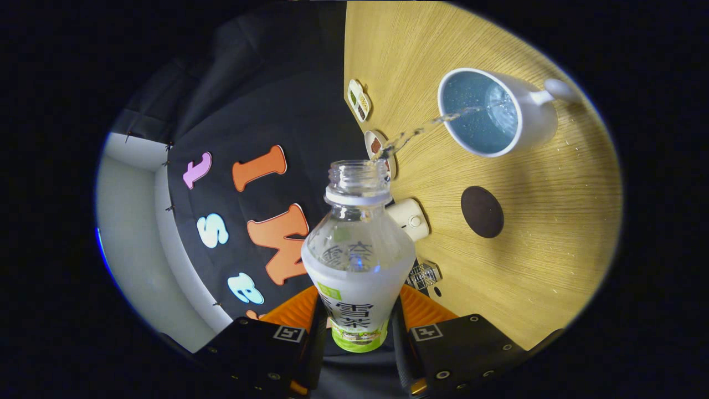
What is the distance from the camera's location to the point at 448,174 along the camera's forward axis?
0.33 m

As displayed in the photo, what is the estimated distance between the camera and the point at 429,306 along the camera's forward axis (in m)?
0.10

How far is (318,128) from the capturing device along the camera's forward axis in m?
0.78

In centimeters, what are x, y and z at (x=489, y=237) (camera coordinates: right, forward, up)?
(24.0, 26.7, -6.5)

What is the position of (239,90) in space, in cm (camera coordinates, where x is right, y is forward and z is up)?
(-80.0, 74.7, 88.6)

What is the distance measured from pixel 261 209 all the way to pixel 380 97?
2.404 ft

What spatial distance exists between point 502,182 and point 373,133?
0.45 m

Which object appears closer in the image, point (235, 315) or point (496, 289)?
point (496, 289)

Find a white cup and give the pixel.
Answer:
(496, 113)

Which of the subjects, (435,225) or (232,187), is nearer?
(435,225)

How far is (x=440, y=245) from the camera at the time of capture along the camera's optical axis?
0.48 m

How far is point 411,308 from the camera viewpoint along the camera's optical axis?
0.10 metres

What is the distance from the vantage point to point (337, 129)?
78.2 centimetres

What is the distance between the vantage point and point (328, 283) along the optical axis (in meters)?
0.08

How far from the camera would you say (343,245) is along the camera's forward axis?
0.266 feet

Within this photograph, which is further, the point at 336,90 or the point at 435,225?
the point at 336,90

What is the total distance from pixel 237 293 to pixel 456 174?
47.83 inches

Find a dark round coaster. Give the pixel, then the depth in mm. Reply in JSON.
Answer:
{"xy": [482, 211], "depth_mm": 269}

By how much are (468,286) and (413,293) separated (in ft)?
1.33
